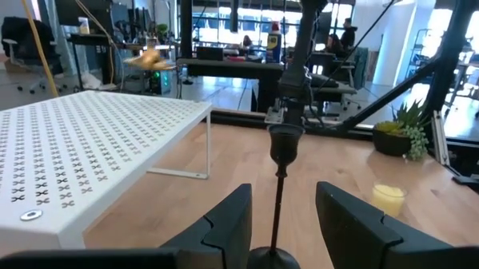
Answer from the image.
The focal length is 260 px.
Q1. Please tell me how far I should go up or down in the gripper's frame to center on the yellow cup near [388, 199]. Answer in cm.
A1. down by 15.0

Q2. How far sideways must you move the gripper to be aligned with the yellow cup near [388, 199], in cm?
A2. right by 18.4

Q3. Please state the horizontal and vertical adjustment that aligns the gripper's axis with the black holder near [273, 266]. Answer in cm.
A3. right by 0.6; down by 16.1

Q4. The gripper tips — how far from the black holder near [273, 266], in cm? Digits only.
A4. 20.1

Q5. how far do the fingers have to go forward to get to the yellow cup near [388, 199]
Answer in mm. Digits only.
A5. 239

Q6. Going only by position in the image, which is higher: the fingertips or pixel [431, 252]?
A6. the fingertips

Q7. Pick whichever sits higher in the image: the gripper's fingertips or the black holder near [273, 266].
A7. the gripper's fingertips

